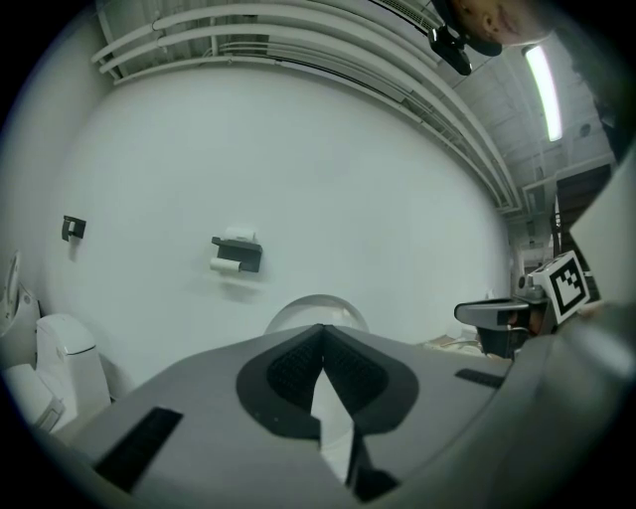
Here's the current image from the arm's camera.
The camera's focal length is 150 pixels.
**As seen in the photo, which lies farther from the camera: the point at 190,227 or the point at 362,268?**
The point at 362,268

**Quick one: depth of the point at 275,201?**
600 mm

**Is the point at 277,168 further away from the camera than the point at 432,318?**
No

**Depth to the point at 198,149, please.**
506 mm

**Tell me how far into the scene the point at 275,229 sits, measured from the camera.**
589 mm

